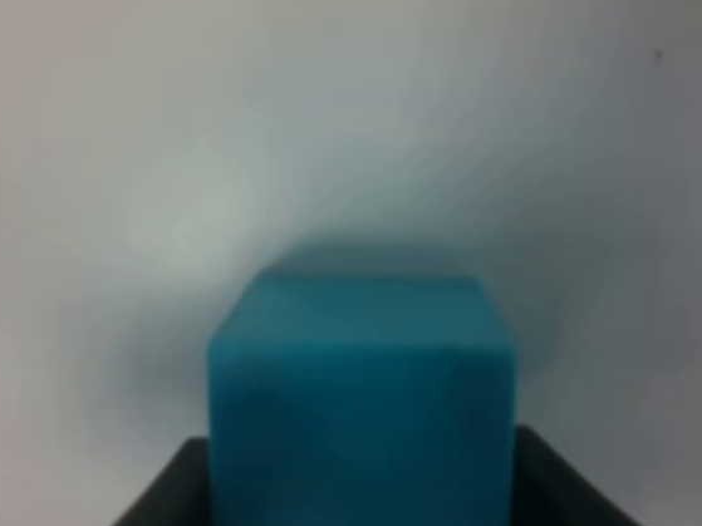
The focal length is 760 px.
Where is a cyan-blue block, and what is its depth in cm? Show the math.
Pixel: (363, 391)
Opposite edges: (211, 427), (513, 427)
Size in the image = 513 - 211 = 302 px
Physical size ≈ 3.9 cm
Depth = focal length * physical size / size in the image = 760 * 3.9 / 302 = 9.8 cm
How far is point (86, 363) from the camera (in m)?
0.14
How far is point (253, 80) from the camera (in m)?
0.13
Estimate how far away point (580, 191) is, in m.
0.13
